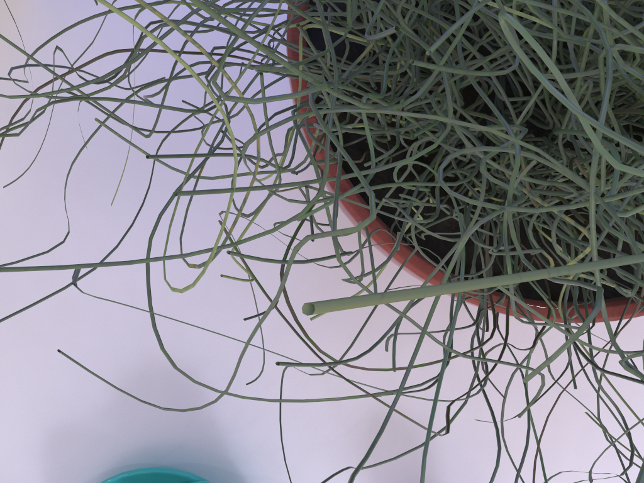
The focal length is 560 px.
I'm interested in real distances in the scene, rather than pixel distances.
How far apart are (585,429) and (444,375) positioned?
3.5 inches

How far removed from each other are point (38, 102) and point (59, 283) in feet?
0.36

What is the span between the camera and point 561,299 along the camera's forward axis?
0.71ft

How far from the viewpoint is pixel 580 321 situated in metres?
0.22

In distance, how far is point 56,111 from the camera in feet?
1.09

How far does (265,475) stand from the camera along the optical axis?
33cm

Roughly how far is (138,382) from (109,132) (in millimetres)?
149

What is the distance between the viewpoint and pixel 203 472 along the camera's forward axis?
0.33 meters

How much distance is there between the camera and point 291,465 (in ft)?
1.09

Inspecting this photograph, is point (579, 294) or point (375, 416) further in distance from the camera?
point (375, 416)

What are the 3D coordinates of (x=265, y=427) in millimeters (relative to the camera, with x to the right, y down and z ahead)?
(-34, 111, 331)

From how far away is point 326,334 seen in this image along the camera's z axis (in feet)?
1.09

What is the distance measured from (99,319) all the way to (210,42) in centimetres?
18

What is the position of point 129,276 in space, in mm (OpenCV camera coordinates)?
(-115, 21, 332)

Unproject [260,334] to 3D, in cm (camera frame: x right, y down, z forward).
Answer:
(-4, 6, 33)

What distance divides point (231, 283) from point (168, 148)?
88 millimetres

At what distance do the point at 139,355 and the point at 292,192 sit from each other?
5.2 inches

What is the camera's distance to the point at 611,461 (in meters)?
0.33

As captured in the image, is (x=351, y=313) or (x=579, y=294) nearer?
(x=579, y=294)

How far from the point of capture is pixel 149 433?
0.33 m

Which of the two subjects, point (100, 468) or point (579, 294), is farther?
point (100, 468)
